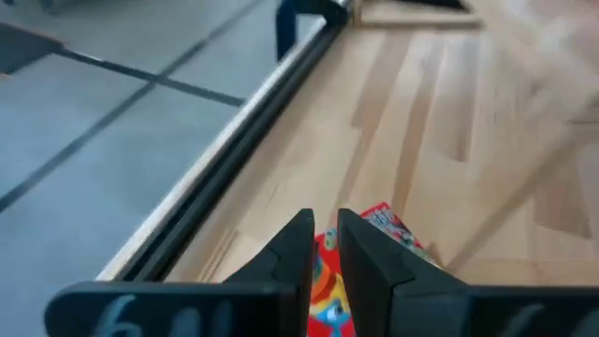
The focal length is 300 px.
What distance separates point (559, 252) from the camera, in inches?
8.5 in
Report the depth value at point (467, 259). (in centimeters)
21.3 cm
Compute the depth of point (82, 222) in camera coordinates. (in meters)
1.201 m
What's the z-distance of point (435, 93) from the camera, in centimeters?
33.7 cm
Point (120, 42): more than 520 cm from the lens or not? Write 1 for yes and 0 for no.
0
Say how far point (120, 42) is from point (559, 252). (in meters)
2.619 m
